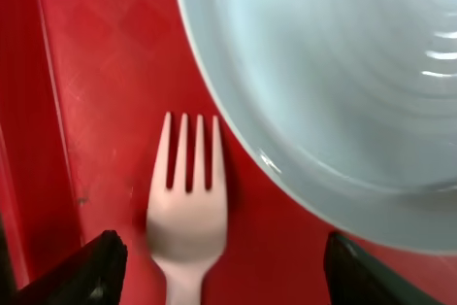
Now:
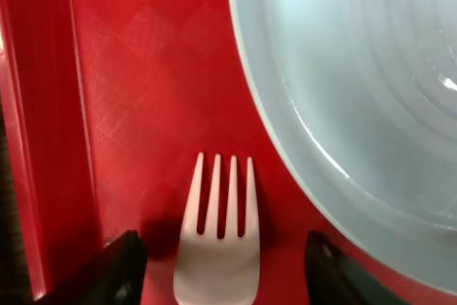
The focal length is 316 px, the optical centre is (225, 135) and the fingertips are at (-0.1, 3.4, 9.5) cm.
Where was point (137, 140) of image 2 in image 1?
[105, 101]
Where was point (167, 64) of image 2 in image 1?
[131, 29]
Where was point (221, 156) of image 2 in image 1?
[188, 115]
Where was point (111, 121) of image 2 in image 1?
[79, 83]
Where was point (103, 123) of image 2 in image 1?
[71, 85]
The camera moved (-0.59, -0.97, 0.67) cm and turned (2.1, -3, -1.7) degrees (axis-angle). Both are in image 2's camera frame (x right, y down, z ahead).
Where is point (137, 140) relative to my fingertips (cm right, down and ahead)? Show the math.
In image 1: (105, 101)
Lens distortion: small
Without the rotation = (105, 101) rotated by (-2.1, 3, 1.7) degrees = (125, 110)
Disparity in y = 110 - 140 = -30 px
Pixels from centre = 110 - 135 = -25 px
Depth = (focal length * move down - pixels from centre * move ahead) / disparity = (316 * (-0.97) - (-25) * 0.67) / (-30) = (-306.52 - (-16.75)) / (-30) = -289.77 / (-30) = 9.7 cm
Right of the camera = (x - centre x) * depth / focal length = (137 - 225) * 9.7 / 316 = -2.7 cm
Down from the camera = (y - centre y) * depth / focal length = (140 - 135) * 9.7 / 316 = 0.2 cm
From the fingertips = (right, down, depth) - fingertips = (-2.7, 0.2, 9.7) - (-0.1, 3.4, 9.5) = (-2.6, -3.2, 0.2) cm
Would the fingertips close on that exact spot? no
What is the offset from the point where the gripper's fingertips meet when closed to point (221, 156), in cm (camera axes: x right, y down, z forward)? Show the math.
In image 1: (188, 115)
Lens distortion: small
Without the rotation = (188, 115) rotated by (-2.1, 3, 1.7) degrees = (205, 126)
Disparity in y = 126 - 156 = -30 px
Pixels from centre = 126 - 135 = -9 px
Depth = (focal length * move down - pixels from centre * move ahead) / disparity = (316 * (-0.97) - (-9) * 0.67) / (-30) = (-306.52 - (-6.03)) / (-30) = -300.49 / (-30) = 10.0 cm
Right of the camera = (x - centre x) * depth / focal length = (221 - 225) * 10.0 / 316 = -0.1 cm
Down from the camera = (y - centre y) * depth / focal length = (156 - 135) * 10.0 / 316 = 0.7 cm
From the fingertips = (right, down, depth) - fingertips = (-0.1, 0.7, 10.0) - (-0.1, 3.4, 9.5) = (0.0, -2.7, 0.5) cm
Would the fingertips close on that exact spot? no
